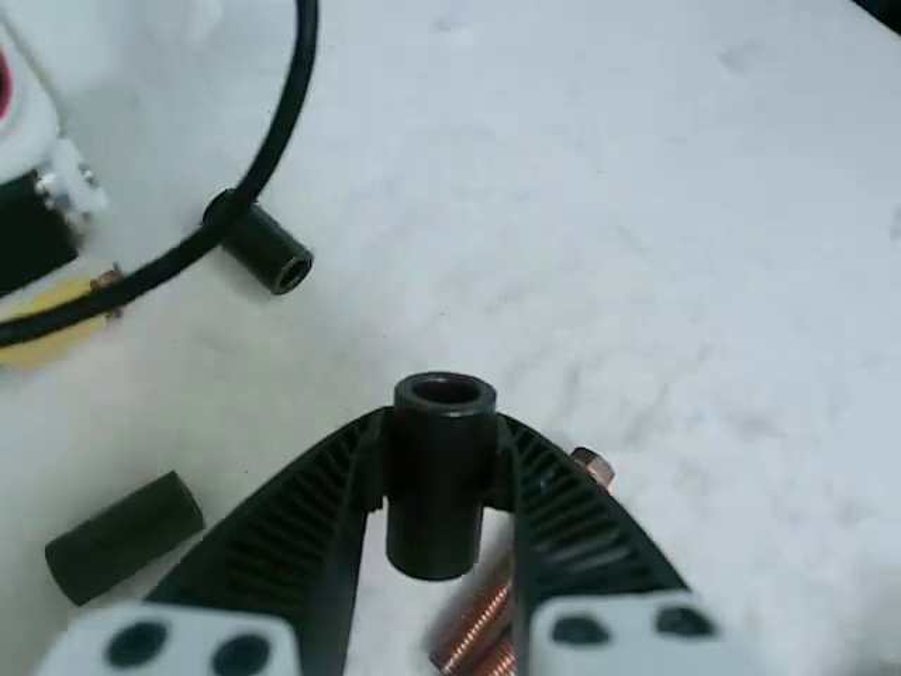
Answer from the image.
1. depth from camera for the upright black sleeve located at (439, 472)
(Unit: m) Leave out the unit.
0.124
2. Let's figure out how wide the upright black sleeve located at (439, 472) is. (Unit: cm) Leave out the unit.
2.2
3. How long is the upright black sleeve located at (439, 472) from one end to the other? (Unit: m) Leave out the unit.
0.043
